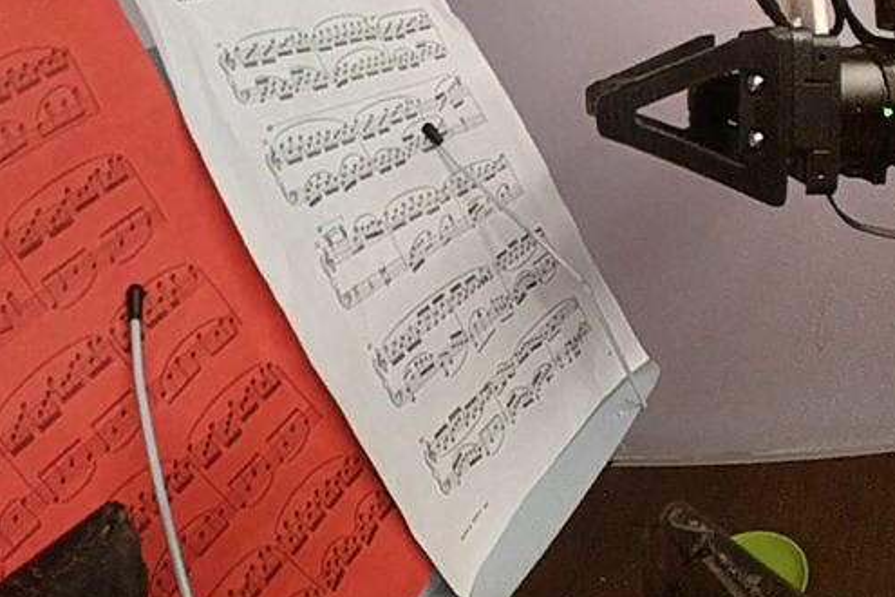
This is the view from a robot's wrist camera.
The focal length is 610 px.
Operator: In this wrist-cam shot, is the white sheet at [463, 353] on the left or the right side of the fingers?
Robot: right
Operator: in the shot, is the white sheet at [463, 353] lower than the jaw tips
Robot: no
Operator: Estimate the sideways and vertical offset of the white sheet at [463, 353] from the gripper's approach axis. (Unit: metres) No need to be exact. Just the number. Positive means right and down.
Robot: (0.03, 0.08)
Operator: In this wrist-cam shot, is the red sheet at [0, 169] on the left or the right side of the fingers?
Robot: left
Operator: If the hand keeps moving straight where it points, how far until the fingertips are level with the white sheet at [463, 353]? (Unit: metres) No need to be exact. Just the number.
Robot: 0.17
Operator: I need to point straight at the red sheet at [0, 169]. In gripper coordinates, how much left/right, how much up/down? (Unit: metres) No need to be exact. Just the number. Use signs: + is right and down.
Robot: (-0.13, -0.04)
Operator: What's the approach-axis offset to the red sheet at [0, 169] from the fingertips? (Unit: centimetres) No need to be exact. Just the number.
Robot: 10
